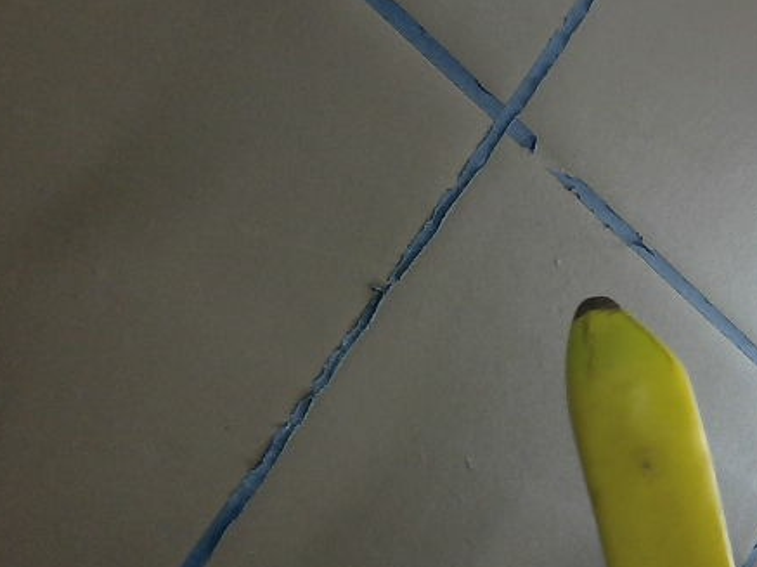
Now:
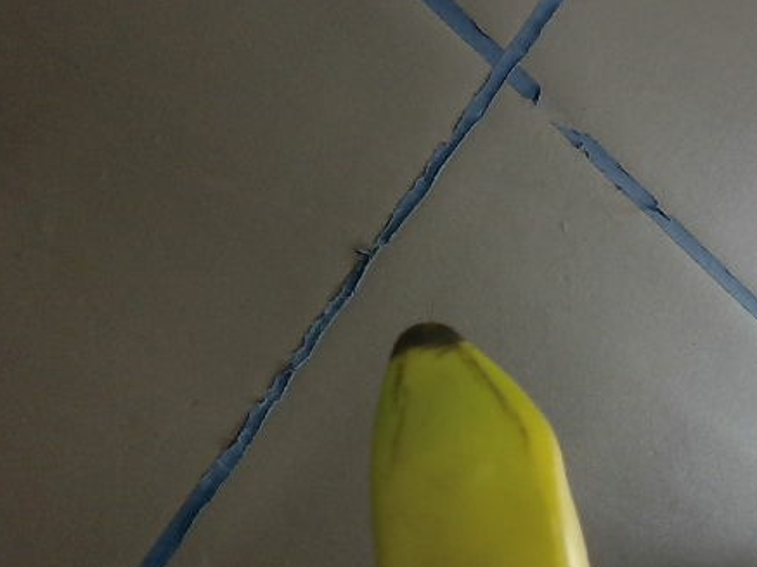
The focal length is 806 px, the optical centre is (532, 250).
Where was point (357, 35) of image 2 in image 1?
[374, 95]
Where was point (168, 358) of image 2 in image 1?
[203, 386]
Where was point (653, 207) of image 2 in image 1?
[639, 242]
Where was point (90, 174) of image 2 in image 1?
[139, 223]
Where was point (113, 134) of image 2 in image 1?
[159, 187]
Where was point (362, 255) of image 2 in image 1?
[377, 291]
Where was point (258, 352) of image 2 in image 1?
[283, 381]
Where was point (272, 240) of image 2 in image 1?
[297, 279]
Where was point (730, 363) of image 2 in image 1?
[710, 385]
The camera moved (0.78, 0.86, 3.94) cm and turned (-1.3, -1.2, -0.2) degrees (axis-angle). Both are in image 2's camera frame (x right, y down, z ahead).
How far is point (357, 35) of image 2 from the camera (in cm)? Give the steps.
Match in image 1: (374, 95)
Lens distortion: small
With the camera's turn undone = (374, 95) rotated by (1.3, 1.2, 0.2) degrees = (391, 76)
Disparity in y = 76 - 35 = 41 px
Pixels from centre = 76 - 250 = -174 px
Depth = (focal length · move down - pixels from centre · move ahead) / disparity = (806 · 0.86 - (-174) · 3.94) / 41 = (693.16 - (-685.56)) / 41 = 1378.72 / 41 = 33.6 cm
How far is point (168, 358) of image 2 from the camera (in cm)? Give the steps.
Match in image 1: (203, 386)
Lens distortion: small
With the camera's turn undone = (203, 386) rotated by (1.3, 1.2, 0.2) degrees = (223, 365)
Disparity in x = 223 - 168 = 55 px
Pixels from centre = 223 - 532 = -309 px
Depth = (focal length · move right - pixels from centre · move ahead) / disparity = (806 · 0.78 - (-309) · 3.94) / 55 = (628.68 - (-1217.46)) / 55 = 1846.14 / 55 = 33.6 cm
